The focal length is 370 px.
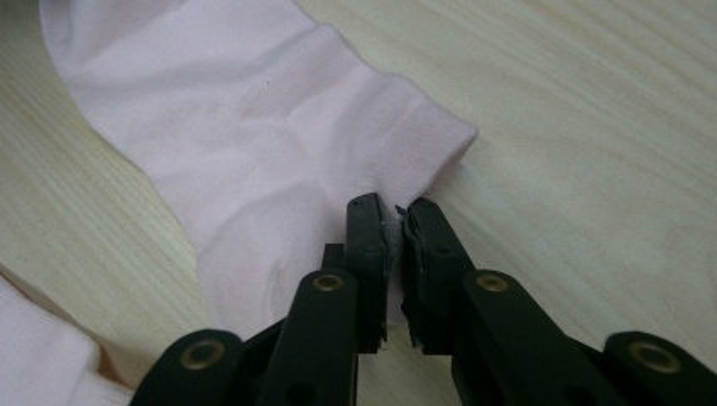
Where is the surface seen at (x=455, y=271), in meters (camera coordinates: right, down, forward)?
(0.019, 0.014, 0.072)

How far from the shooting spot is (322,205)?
0.092 metres

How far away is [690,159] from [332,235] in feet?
0.364

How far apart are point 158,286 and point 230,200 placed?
3.7 centimetres

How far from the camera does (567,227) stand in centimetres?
11.0

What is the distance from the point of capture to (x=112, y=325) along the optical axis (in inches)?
4.62

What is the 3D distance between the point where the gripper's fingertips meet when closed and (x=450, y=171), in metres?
0.026

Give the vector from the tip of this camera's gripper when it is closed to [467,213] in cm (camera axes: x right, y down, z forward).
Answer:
(2.5, -0.3, 0.1)

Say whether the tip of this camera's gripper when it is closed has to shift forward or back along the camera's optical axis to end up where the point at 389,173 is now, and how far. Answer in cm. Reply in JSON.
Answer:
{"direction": "back", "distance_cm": 2.4}

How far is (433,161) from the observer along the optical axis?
0.086 m

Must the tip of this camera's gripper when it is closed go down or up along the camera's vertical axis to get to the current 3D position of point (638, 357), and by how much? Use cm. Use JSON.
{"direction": "down", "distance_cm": 1.7}

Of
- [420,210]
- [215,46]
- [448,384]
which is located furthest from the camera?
[215,46]

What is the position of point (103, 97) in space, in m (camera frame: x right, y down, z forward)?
(-0.088, -0.036, 0.126)

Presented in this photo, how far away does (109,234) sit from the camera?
12.2 centimetres

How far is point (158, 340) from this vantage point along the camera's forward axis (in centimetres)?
11.5

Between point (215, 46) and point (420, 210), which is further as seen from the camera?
point (215, 46)

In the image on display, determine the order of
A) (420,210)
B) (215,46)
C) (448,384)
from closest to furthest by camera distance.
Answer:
(420,210), (448,384), (215,46)

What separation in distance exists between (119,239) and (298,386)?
0.337 feet

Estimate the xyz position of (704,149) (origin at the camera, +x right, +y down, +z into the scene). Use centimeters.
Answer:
(10.5, -1.6, 11.1)

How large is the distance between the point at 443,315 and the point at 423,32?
9.5cm

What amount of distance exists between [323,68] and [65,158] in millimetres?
96

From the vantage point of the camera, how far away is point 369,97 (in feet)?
0.366

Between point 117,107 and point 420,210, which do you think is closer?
point 420,210

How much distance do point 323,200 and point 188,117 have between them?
60mm

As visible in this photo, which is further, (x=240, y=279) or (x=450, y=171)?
(x=450, y=171)

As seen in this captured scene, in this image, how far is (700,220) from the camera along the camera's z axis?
108 mm

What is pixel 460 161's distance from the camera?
116 mm
